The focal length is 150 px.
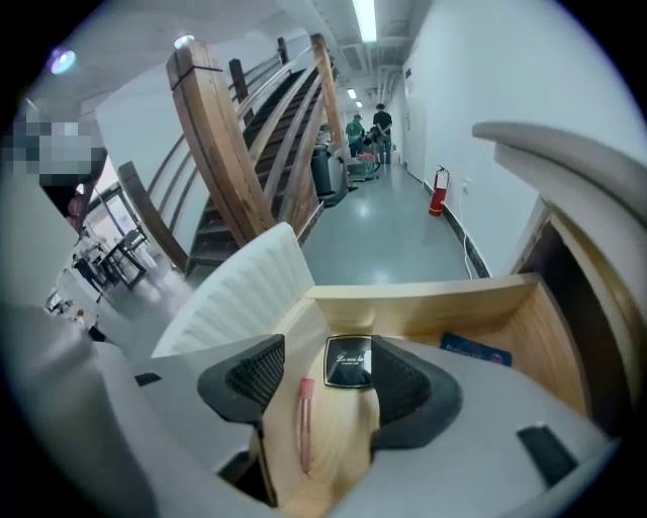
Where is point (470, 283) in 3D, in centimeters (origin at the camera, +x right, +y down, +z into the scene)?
(14.0, 2.1, 11.7)

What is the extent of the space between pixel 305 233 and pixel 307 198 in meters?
0.352

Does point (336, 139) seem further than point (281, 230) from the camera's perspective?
Yes

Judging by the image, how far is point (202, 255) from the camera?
1368mm

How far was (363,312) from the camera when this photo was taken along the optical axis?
15.5cm

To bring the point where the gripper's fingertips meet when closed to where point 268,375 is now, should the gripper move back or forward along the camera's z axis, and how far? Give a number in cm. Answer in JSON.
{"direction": "back", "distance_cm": 3.7}

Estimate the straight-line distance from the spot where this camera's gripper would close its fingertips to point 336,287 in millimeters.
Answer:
56

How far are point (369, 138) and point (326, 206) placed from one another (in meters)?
3.366

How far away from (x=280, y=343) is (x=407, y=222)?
166.5 cm

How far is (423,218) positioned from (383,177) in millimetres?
1779

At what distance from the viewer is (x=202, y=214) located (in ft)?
5.001

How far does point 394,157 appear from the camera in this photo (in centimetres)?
365.4

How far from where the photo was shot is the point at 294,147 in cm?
126.4

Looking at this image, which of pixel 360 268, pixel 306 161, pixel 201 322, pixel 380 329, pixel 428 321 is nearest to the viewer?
pixel 201 322

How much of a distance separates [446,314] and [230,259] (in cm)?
21.5

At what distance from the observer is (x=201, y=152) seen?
1.323 feet

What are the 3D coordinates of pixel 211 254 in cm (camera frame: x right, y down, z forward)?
(-116.7, -8.4, 132.5)

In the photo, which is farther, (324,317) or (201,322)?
(324,317)

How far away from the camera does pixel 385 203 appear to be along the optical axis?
182.3cm

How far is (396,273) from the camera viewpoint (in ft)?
3.304

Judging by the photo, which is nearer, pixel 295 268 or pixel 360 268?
pixel 295 268

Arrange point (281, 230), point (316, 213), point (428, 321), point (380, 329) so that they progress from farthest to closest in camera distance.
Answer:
point (316, 213) > point (380, 329) > point (428, 321) > point (281, 230)

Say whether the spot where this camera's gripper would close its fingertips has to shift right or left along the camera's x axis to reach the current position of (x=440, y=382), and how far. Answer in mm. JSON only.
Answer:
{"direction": "right", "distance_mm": 47}

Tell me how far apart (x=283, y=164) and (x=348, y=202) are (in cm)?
128.4

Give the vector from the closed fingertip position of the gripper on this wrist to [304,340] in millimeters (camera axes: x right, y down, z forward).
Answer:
(-18, 30, 47)

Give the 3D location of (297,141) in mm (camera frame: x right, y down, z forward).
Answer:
(-302, -1218, 1283)

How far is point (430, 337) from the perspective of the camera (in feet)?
0.590
